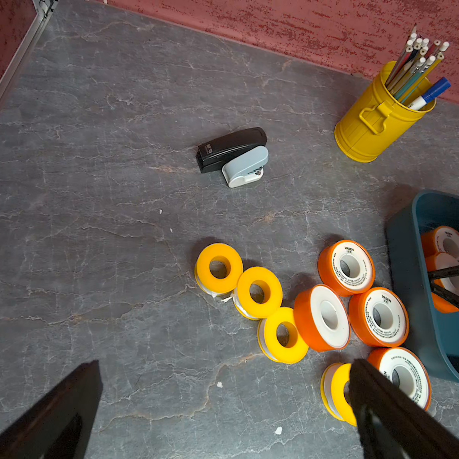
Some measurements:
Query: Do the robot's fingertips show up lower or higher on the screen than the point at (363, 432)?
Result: higher
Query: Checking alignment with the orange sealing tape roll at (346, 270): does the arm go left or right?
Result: right
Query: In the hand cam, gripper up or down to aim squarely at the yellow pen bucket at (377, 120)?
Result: up
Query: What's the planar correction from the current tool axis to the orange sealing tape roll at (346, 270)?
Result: 18.2 centimetres to the right, 13.6 centimetres down
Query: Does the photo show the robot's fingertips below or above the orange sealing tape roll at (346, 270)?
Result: below
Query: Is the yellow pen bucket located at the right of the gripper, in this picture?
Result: yes
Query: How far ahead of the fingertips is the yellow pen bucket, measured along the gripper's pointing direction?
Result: about 35.2 centimetres
